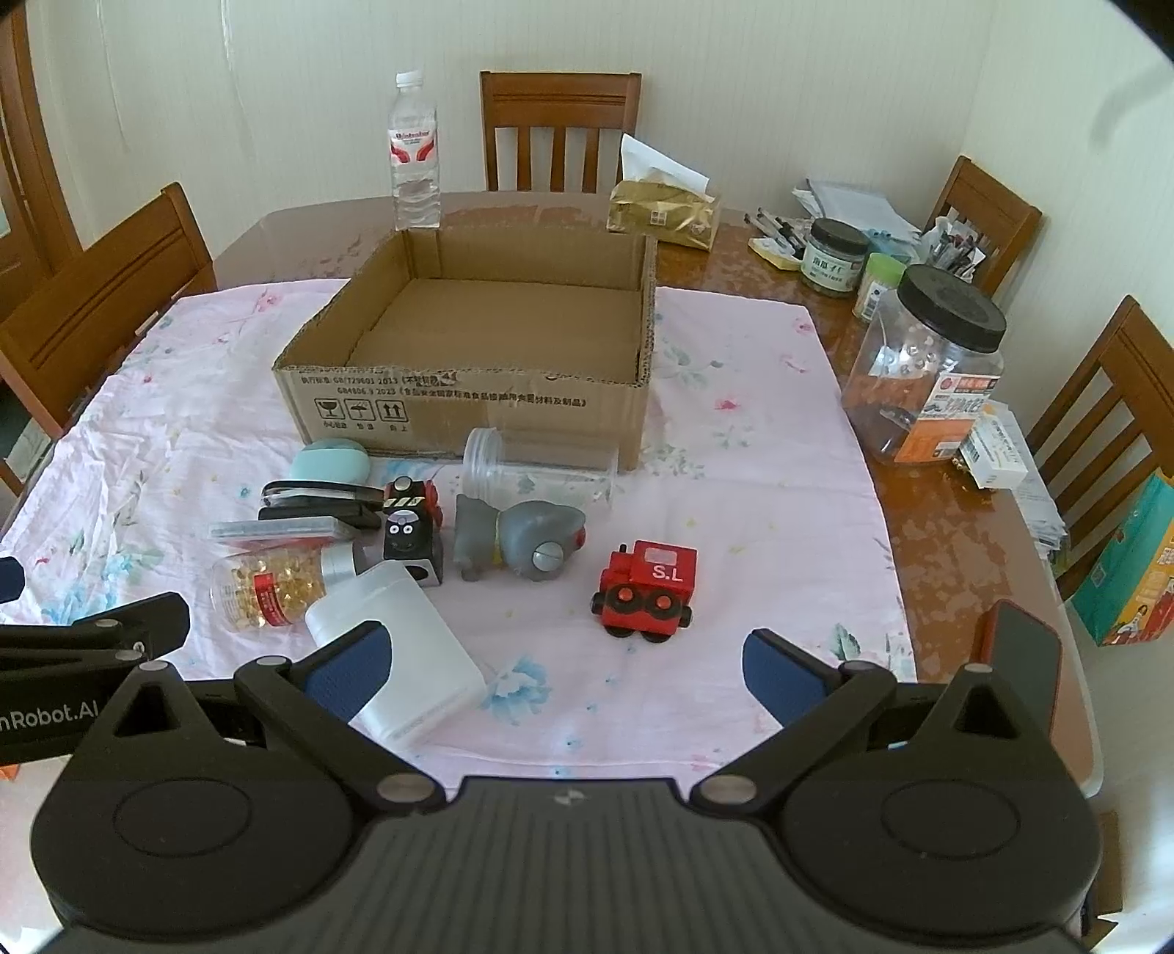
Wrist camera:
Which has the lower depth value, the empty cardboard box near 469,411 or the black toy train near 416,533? black toy train
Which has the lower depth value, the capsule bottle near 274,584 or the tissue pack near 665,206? capsule bottle
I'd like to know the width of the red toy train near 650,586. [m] 0.050
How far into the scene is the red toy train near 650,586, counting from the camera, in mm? 285
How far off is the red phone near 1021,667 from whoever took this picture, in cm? 25.9
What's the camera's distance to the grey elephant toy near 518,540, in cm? 28.6
